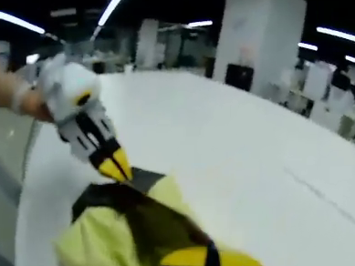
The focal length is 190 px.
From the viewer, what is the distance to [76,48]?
15.502 ft

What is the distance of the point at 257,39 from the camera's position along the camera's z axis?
93.52 inches

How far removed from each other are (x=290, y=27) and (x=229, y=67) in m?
1.33

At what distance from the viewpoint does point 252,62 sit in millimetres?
2520

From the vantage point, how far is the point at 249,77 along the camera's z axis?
8.358 feet

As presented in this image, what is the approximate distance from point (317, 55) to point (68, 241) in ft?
19.18

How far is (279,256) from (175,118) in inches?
20.60

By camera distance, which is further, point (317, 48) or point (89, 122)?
point (317, 48)

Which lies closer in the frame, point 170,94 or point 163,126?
point 163,126

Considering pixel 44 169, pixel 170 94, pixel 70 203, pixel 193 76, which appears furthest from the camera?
pixel 193 76

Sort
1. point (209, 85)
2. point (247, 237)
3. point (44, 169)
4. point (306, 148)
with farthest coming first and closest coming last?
point (209, 85) → point (306, 148) → point (44, 169) → point (247, 237)

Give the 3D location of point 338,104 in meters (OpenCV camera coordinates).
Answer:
(1.849, -0.418, 1.658)

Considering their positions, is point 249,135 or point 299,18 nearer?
point 249,135

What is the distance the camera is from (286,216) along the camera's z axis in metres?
0.27

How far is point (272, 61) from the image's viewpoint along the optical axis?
254.4cm

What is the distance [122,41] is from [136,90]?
510.0 cm

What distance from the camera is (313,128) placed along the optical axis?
2.496 feet

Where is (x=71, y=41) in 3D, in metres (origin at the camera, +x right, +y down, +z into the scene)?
(-3.260, -2.817, 4.658)

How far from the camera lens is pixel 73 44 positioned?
468.1 cm

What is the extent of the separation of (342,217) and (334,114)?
2021 millimetres

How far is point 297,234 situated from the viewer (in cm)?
23.2

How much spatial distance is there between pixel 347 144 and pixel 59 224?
1052 mm

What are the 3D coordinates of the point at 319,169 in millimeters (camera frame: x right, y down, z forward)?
(394, 91, 420)
